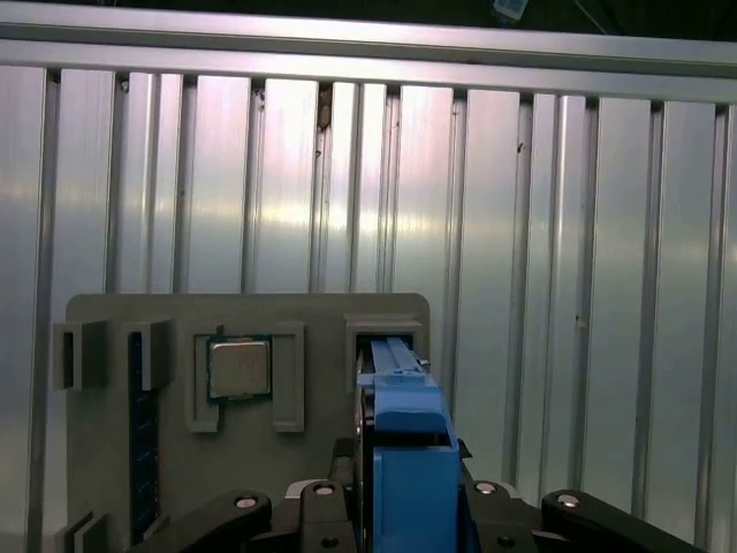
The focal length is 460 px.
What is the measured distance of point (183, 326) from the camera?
257mm

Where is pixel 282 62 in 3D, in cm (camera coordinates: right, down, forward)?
(-5.0, -13.0, 26.8)

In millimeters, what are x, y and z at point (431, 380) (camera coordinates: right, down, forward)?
(19, 28, 131)

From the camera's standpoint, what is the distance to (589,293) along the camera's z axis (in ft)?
0.899

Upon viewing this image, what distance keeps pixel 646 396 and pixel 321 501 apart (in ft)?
0.817

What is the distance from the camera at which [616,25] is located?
1098mm

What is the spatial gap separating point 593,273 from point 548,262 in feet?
0.093

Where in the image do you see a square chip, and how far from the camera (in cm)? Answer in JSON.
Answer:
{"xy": [240, 369], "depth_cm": 25.0}

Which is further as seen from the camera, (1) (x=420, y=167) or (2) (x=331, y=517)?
(1) (x=420, y=167)

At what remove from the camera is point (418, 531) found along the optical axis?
10.7 cm

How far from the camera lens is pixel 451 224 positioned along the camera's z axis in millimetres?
271

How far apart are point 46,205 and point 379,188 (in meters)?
0.197

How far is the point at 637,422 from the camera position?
0.275 m

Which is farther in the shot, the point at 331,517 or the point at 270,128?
the point at 270,128

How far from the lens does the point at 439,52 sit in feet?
0.889

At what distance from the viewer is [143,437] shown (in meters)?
0.246

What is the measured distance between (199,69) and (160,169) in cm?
6.3
